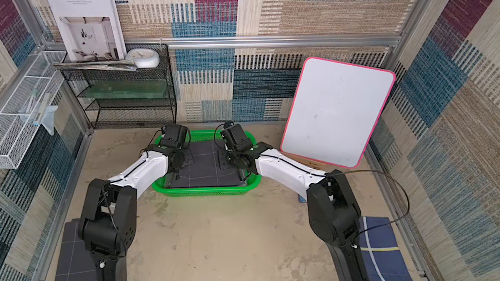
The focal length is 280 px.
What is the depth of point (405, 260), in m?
0.86
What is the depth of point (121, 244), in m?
0.53
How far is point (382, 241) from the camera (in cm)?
89.2
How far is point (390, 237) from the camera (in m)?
0.89
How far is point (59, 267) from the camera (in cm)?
85.1
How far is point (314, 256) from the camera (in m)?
0.88
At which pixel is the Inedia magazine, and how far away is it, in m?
(92, 32), 0.846 m
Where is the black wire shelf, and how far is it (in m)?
(143, 98), 0.948 m
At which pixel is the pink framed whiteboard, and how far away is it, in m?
(338, 104), 0.940 m
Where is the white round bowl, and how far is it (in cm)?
(143, 58), 91.0 cm
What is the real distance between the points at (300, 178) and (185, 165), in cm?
40.4
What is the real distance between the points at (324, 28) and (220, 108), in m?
0.49
